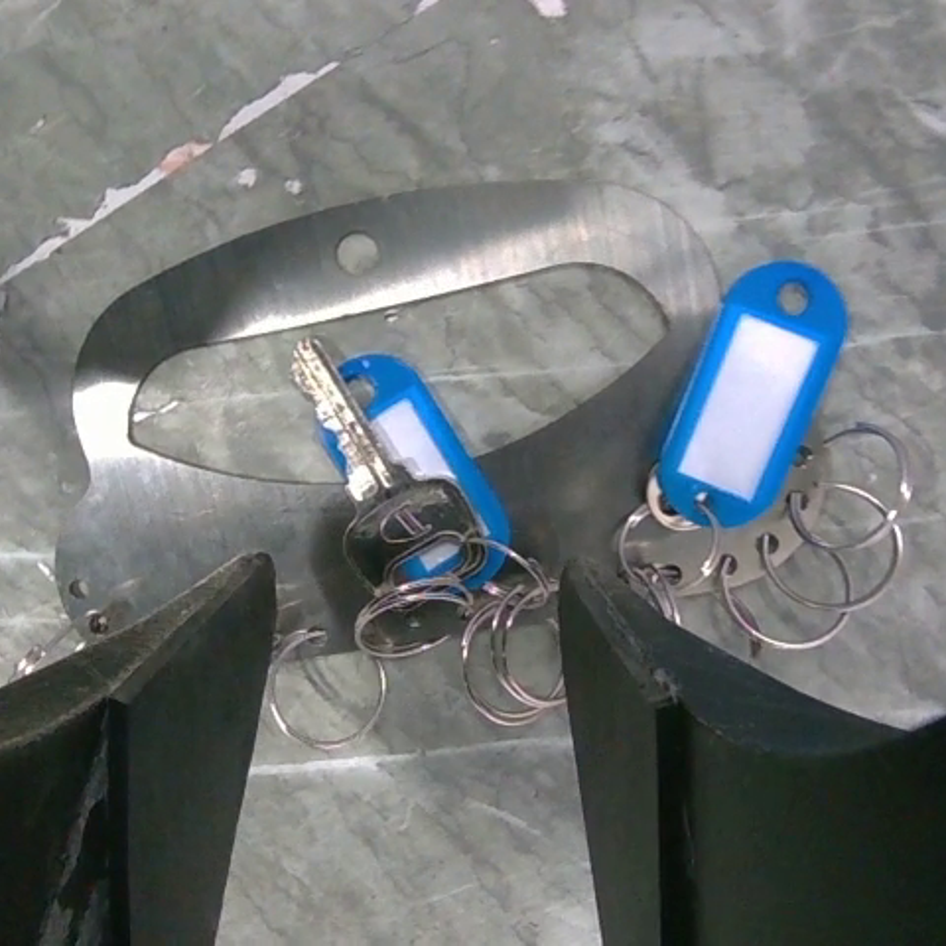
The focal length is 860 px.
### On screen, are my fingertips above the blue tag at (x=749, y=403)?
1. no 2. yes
1

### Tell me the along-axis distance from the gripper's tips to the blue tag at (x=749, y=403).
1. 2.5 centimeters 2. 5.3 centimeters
1

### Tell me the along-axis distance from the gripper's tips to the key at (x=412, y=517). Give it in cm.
1.7 centimeters

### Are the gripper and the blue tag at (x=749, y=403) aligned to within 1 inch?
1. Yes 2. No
2

